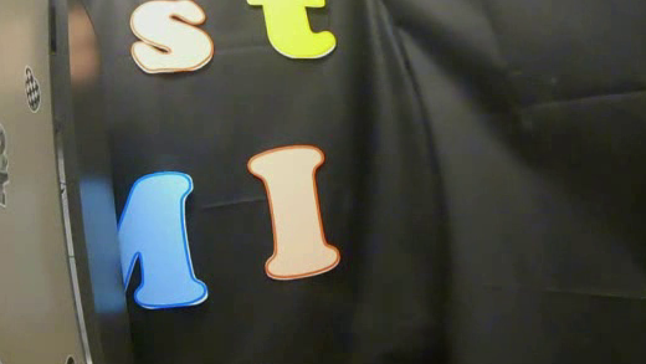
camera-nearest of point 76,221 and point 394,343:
Point 76,221
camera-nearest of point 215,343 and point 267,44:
Point 215,343
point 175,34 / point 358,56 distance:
43.4 cm
